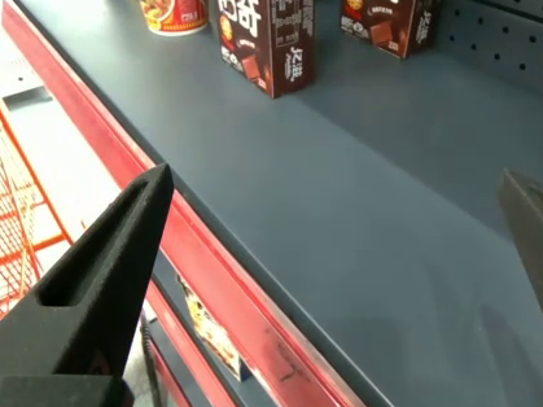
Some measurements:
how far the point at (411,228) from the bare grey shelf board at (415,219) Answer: 0.3 inches
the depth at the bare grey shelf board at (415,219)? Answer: 10.2 inches
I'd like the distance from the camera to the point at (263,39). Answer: 13.0 inches
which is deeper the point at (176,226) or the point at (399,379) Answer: the point at (176,226)
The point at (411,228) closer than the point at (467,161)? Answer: yep
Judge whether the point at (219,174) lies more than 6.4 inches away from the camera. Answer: yep
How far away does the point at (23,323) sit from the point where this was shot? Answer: 3.0 inches
